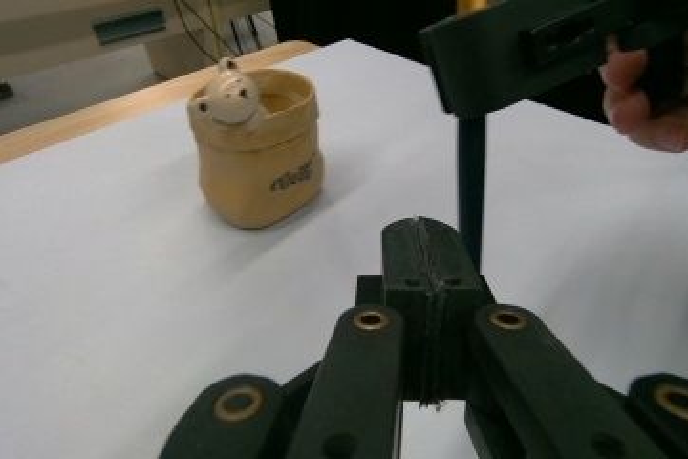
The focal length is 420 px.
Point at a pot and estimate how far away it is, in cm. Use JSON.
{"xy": [257, 157], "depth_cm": 24.2}
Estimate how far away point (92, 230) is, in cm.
27.3
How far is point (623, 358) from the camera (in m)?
0.212
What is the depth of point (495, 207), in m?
0.298
